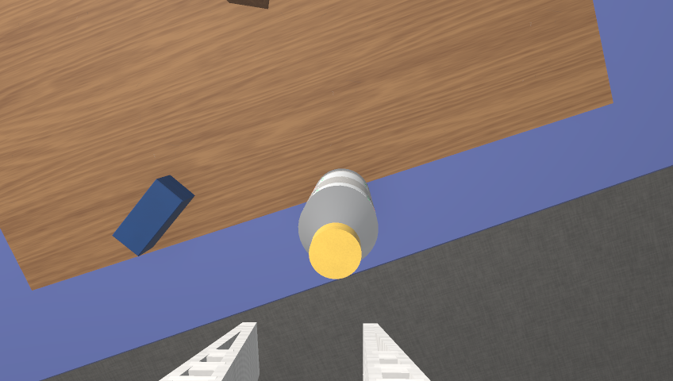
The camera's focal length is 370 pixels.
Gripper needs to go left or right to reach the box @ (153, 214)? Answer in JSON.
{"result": "left"}
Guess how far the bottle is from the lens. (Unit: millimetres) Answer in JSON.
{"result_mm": 228}
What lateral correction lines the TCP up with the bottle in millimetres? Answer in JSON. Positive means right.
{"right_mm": 4}
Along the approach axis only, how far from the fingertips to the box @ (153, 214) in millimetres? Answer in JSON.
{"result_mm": 246}
